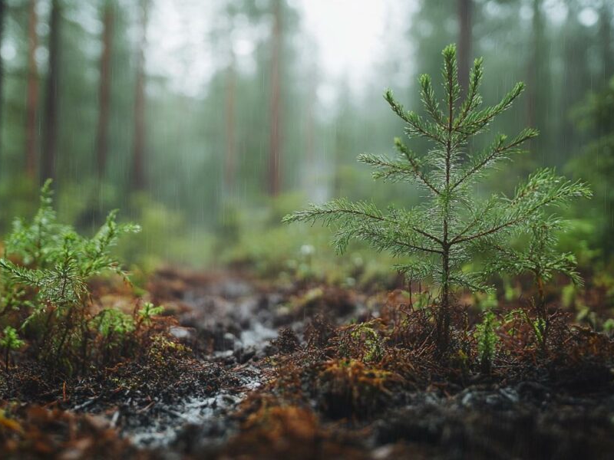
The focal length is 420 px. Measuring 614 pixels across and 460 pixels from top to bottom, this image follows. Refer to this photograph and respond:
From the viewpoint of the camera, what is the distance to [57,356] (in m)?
2.96

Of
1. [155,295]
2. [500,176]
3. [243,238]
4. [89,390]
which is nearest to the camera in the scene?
[89,390]

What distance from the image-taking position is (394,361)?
2.79 meters

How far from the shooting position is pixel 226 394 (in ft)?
9.30

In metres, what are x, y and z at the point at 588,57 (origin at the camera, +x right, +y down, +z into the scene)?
(12.09, -7.49, 19.44)

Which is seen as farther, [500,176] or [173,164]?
[173,164]

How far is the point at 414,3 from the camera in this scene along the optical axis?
17894 millimetres

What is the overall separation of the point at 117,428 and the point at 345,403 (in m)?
1.28

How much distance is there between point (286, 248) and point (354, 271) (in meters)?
3.67

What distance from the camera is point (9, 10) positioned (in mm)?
8106

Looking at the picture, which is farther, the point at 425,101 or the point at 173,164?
the point at 173,164

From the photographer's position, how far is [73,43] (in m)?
16.6

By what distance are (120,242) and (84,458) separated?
864cm

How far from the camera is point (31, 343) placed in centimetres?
345

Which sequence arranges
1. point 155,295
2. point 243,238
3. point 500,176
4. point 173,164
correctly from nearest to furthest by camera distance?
point 155,295 < point 500,176 < point 243,238 < point 173,164

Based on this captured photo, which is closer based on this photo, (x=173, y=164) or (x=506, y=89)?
(x=506, y=89)

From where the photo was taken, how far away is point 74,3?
11986mm

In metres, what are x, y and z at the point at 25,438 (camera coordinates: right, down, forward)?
(-1.40, 1.04, 1.99)

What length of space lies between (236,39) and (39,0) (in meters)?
10.7

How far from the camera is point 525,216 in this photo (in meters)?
2.88

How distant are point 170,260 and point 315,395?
11437 millimetres

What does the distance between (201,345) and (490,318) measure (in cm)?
242

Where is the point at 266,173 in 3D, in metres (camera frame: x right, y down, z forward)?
(-2.42, -3.30, 24.67)
